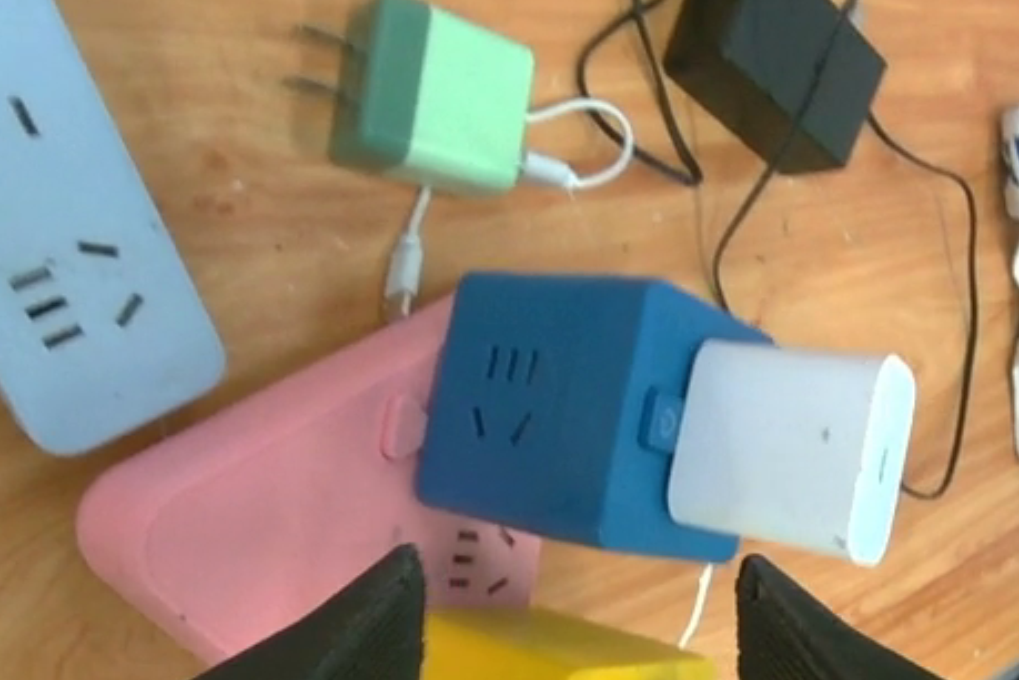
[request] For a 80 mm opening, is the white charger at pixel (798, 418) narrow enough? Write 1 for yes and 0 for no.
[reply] 1
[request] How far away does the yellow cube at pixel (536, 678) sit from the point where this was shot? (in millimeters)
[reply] 202 mm
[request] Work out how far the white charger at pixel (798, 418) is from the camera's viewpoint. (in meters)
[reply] 0.198 m
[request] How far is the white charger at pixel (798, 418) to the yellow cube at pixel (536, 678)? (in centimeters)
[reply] 7.7 cm
